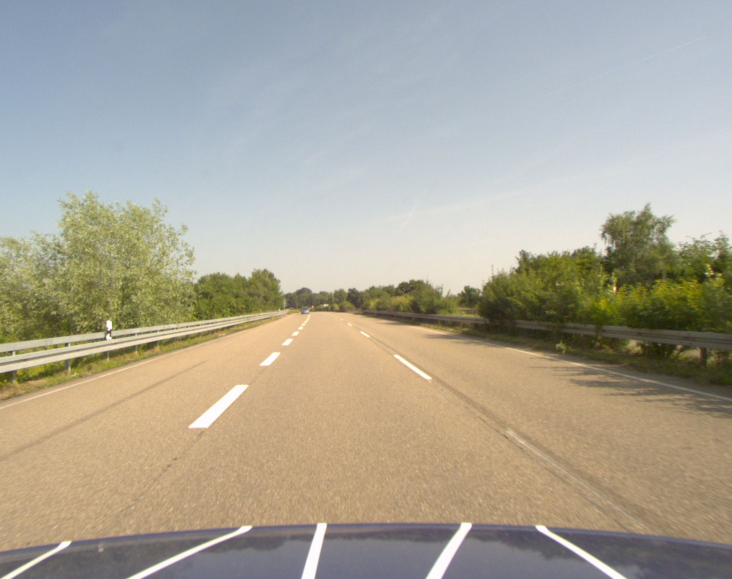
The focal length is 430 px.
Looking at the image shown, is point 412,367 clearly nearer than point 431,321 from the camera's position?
Yes

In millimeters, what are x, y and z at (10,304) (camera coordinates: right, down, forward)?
(-16964, 685, 18571)

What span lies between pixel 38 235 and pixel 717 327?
2470 cm

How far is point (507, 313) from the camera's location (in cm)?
1700

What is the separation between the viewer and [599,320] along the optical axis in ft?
39.8

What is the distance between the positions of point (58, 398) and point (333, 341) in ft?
40.2

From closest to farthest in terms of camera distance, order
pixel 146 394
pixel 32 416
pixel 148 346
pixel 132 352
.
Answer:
1. pixel 32 416
2. pixel 146 394
3. pixel 132 352
4. pixel 148 346

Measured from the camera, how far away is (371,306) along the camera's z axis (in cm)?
6072

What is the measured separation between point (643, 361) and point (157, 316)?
17.8 m

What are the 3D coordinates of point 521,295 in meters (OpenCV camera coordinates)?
(5.74, 0.27, 16.81)

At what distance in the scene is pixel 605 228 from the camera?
158 feet

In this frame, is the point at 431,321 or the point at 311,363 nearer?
the point at 311,363

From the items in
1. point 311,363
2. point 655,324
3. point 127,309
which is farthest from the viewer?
point 127,309

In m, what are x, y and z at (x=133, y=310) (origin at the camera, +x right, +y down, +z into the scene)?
(-9.95, 0.91, 17.14)

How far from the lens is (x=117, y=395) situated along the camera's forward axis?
315 inches

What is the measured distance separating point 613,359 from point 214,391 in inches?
386

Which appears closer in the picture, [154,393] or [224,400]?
[224,400]

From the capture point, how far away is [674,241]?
4312 centimetres

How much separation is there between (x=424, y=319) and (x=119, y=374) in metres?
23.4

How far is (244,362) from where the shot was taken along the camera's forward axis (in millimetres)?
12536

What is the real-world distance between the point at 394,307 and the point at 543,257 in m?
23.5

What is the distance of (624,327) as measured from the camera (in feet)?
37.7

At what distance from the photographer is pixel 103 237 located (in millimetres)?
16810
